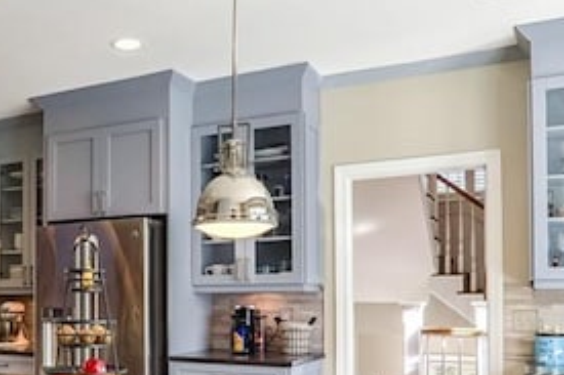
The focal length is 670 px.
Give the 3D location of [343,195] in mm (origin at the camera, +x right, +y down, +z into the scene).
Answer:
(366, 67, 4362)

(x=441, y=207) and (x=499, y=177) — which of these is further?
(x=441, y=207)

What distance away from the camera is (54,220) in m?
4.45

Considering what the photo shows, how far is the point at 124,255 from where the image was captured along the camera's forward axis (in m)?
4.07

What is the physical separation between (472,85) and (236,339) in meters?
2.04

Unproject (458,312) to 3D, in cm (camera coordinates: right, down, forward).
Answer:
(152, 112, 611)

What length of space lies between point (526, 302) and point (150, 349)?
7.12 ft

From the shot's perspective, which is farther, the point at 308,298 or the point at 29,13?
the point at 308,298

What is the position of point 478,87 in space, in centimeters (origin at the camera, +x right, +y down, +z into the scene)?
(109, -54, 418)

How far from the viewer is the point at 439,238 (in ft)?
22.1

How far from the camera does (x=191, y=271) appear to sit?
4299 mm

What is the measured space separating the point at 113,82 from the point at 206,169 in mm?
811

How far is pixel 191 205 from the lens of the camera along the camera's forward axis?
4399 millimetres

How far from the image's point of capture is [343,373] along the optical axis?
4225 millimetres

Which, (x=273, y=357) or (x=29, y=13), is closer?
(x=29, y=13)

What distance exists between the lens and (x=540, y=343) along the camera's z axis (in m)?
3.66

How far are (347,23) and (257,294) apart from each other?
1819mm

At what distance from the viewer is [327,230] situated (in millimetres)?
4337

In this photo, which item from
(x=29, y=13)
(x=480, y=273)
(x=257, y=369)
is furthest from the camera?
(x=480, y=273)

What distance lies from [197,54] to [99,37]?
60 centimetres

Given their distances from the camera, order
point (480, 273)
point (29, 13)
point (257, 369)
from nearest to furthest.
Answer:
1. point (29, 13)
2. point (257, 369)
3. point (480, 273)

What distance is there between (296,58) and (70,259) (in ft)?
6.18

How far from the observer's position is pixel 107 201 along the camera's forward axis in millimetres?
4305
